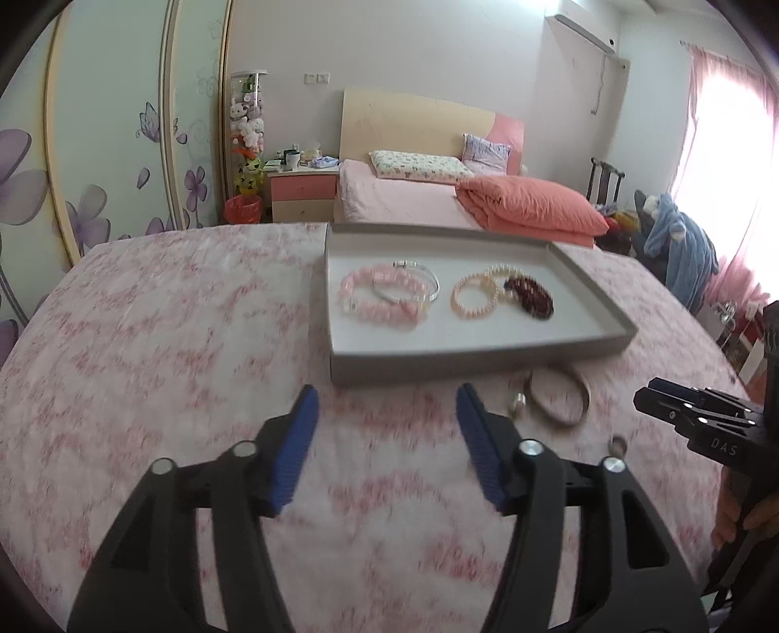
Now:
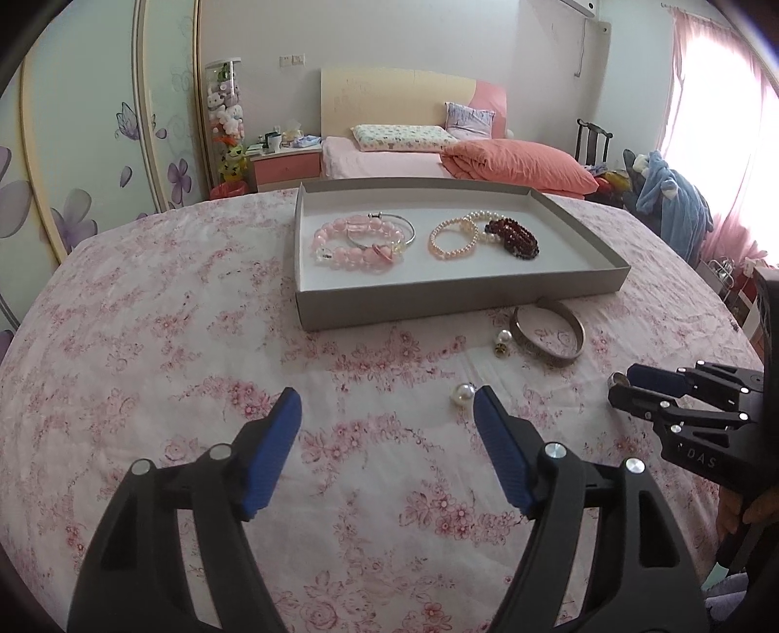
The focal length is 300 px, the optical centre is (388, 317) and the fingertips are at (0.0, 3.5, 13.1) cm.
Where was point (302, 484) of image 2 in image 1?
[332, 533]
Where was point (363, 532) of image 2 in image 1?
[386, 576]
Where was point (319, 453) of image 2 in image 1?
[348, 505]
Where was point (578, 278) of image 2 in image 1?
[590, 344]
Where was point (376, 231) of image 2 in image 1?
[401, 283]
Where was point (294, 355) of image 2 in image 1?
[323, 409]
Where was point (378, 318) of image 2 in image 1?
[403, 378]
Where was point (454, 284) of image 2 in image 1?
[476, 348]
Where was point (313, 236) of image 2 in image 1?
[340, 284]
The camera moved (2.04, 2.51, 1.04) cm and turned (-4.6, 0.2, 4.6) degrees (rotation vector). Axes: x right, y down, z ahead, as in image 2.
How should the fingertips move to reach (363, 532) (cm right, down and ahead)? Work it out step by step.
Same point in image 1: (386, 576)
Lens distortion: too large to triangulate
Estimated depth ≈ 11.2 cm
Right of the camera ≈ -1.2 cm
Down from the camera ≈ 9.9 cm
Offset = (right, down, depth) - fingertips = (-1.2, 9.9, 11.2) - (0.0, 3.5, 13.1) = (-1.2, 6.4, -1.9) cm
Between the fingers? no
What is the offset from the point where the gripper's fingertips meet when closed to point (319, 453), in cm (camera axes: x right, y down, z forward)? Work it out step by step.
Same point in image 1: (348, 505)
Lens distortion: large, but it mostly cancels out here
Without the rotation = (348, 505) rotated by (4.6, -0.2, -4.6) degrees = (362, 476)
Shift in x = 362 - 319 = 43 px
Pixels from centre = 362 - 388 = -26 px
Depth = (focal length × move right - pixels from centre × move ahead) / shift = (300 × 2.04 - (-26) × 1.04) / 43 = (612 - (-27.04)) / 43 = 639.04 / 43 = 14.9 cm
Right of the camera ≈ -3.8 cm
Down from the camera ≈ 7.4 cm
Offset = (right, down, depth) - fingertips = (-3.8, 7.4, 14.9) - (0.0, 3.5, 13.1) = (-3.8, 3.9, 1.8) cm
Between the fingers? no
